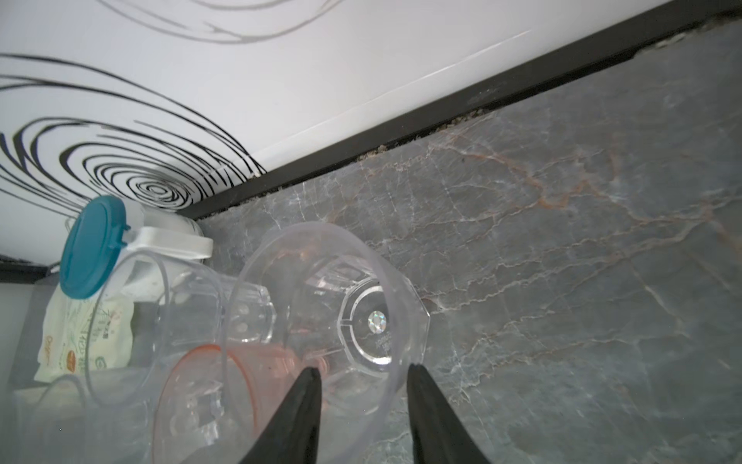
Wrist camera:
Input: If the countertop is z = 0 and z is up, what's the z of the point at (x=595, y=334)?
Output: 0.0 centimetres
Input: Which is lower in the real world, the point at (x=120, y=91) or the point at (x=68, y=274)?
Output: The point at (x=68, y=274)
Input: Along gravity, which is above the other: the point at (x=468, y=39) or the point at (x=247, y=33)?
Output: The point at (x=247, y=33)
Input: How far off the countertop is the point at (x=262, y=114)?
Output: 3.6 centimetres
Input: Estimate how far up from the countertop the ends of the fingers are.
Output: 8.1 centimetres
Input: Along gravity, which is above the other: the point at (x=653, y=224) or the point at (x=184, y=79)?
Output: The point at (x=184, y=79)
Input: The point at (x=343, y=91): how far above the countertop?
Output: 2.3 centimetres
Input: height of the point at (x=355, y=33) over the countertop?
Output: 5.7 centimetres
